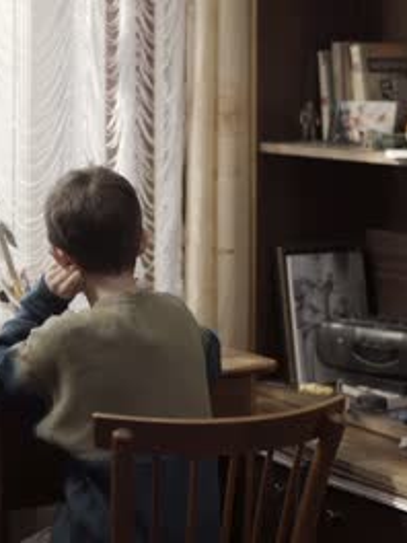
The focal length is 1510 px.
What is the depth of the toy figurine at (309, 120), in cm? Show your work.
Opposite edges: (309, 100), (309, 141)
Physical span ≈ 9.2 cm
Span in the image = 141 - 100 = 41 px
Distance from the camera = focal length * physical span / span in the image = 1510 * 9.2 / 41 = 338.8 cm
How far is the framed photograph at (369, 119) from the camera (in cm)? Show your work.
Opposite edges: (338, 120), (397, 120)
Physical span ≈ 12.6 cm
Span in the image = 397 - 338 = 59 px
Distance from the camera = focal length * physical span / span in the image = 1510 * 12.6 / 59 = 322.5 cm
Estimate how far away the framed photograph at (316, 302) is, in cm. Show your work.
Opposite edges: (319, 249), (331, 383)
Physical span ≈ 30.5 cm
Span in the image = sqrt((331 - 319)^2 + (383 - 249)^2) = 135 px
Distance from the camera = focal length * physical span / span in the image = 1510 * 30.5 / 135 = 341.1 cm
